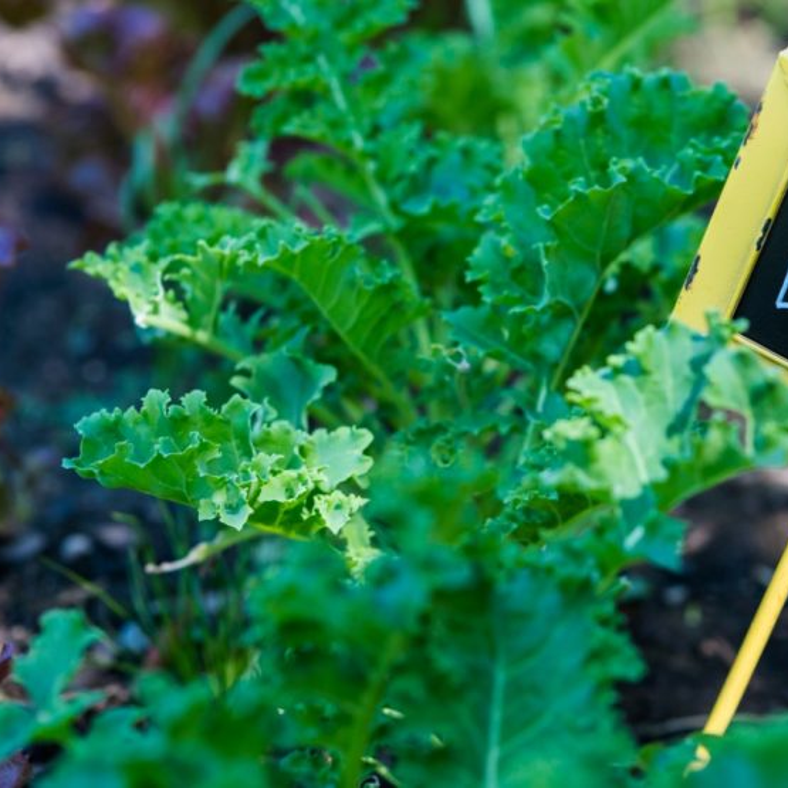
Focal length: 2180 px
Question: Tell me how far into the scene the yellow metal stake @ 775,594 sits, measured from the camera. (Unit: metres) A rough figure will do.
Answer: I'd estimate 0.62 metres.

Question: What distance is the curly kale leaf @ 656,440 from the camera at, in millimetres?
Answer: Roughly 557 millimetres.

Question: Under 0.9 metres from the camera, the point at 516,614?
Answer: Yes

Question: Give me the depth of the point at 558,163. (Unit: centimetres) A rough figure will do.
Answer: 66 centimetres or so.

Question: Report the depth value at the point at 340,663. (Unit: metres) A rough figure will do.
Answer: About 0.52 metres.

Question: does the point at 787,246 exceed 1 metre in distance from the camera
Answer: No

